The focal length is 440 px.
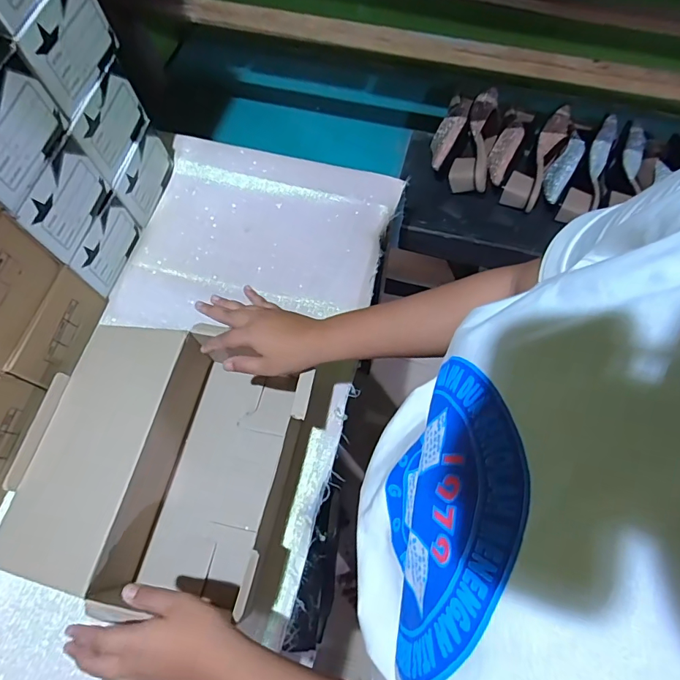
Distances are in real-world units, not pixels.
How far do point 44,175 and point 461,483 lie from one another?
1.719 ft

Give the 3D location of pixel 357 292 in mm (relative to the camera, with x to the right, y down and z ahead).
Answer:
(27, -68, 642)

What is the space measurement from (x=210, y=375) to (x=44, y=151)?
0.976ft

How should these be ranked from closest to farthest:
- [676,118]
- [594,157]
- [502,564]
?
[502,564] < [594,157] < [676,118]

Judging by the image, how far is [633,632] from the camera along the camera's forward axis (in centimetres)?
13.8

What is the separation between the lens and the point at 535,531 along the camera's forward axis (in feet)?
0.57

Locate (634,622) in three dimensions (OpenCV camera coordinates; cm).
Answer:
(9.8, 9.4, 13.9)

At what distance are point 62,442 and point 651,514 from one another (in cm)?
55.3

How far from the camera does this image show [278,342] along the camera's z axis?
455 millimetres

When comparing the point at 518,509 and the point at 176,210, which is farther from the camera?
the point at 176,210

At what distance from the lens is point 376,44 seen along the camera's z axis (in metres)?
0.66

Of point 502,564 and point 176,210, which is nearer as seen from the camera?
point 502,564

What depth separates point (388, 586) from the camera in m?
0.32

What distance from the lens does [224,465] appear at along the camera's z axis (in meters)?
0.54

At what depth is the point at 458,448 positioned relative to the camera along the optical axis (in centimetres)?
23.0

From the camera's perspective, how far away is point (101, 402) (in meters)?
0.52

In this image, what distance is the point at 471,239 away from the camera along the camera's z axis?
796 millimetres

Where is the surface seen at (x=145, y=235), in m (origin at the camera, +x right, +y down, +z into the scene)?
(-0.290, -0.155, 0.674)

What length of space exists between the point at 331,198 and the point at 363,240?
85 mm

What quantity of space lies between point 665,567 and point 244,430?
1.560 feet

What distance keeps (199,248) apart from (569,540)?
624 mm

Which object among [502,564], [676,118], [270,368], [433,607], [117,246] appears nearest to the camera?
[502,564]

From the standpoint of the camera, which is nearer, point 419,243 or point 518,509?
point 518,509
